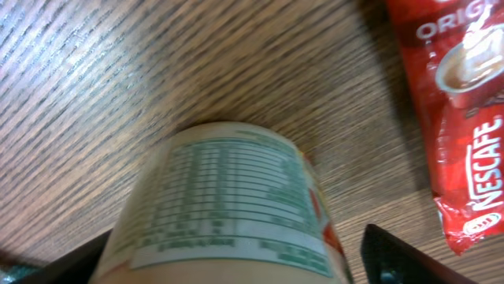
**Question:** To centre the Nescafe sachet seen at (x=461, y=118) in the photo, should the Nescafe sachet seen at (x=461, y=118) be slid right or left, as seen from the camera?
**Answer:** left

**Question:** In the camera's view, which direction should the gripper travel to get farther from the Nescafe sachet seen at (x=461, y=118), right or left?
**Answer:** left

